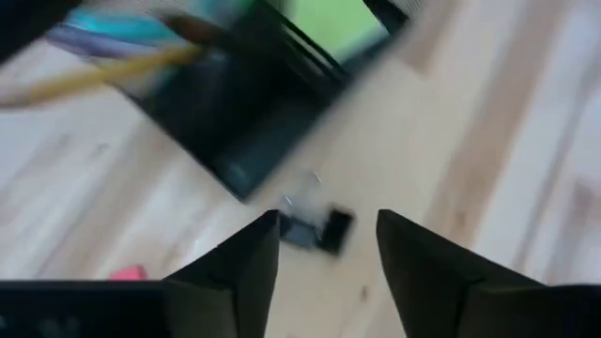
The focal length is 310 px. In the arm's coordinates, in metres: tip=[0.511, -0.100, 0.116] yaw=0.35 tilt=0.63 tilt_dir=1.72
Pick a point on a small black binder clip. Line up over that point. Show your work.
Small black binder clip: at (315, 230)
Spot straight below the gripper: (295, 240)
Error right in the image: about 0.015 m
Error up in the image: about 0.007 m
Image right, in the arm's axes = (cos(yaw), sin(yaw)) = (cos(0.35), sin(0.35)) = (0.939, 0.343)
Image up, in the arm's axes = (-sin(yaw), cos(yaw)) = (-0.343, 0.939)
Move = error right * image right + error up * image up = 0.015 * (0.939, 0.343) + 0.007 * (-0.343, 0.939) = (0.012, 0.012) m
Goal = tip + move = (0.511, -0.100) + (0.012, 0.012) = (0.523, -0.088) m
Distance to move = sqrt(0.012^2 + 0.012^2) = 0.017 m
Lined up already (within 0.02 m)? 0.017 < 0.02, so yes
